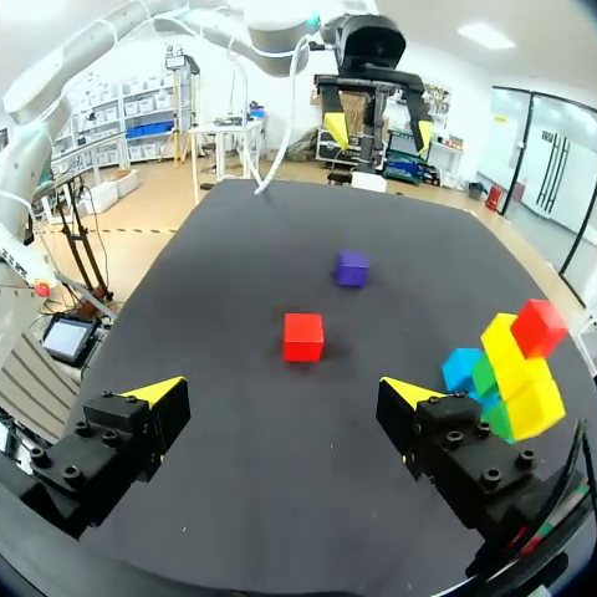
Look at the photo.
**Question:** Grasp planning: width of the loose red cube (centimeters)? Answer in JSON.
**Answer:** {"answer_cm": 3.2}

**Question:** Say the depth of the loose red cube. In centimeters, please. Answer in JSON.
**Answer:** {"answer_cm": 20.5}

